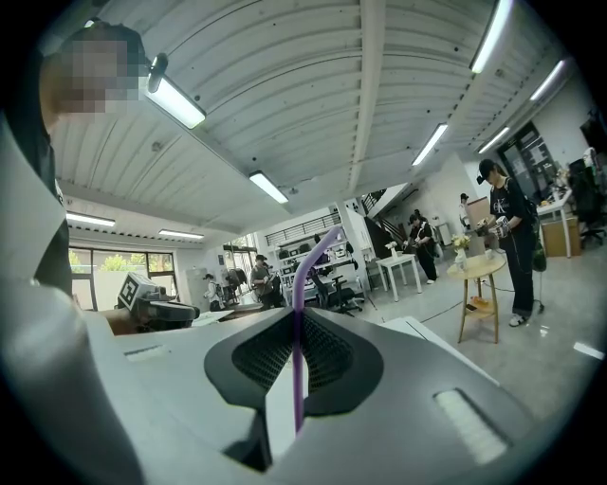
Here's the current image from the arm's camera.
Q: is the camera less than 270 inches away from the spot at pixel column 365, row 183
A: Yep.
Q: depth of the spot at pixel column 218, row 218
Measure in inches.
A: 131.5 inches.
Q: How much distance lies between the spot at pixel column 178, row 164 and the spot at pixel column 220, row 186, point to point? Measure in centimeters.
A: 86.0 centimeters.
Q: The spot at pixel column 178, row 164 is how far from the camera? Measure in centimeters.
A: 147.8 centimeters.
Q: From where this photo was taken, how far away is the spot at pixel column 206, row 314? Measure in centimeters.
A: 202.0 centimeters.
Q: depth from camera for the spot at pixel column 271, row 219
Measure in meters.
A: 4.439 meters.
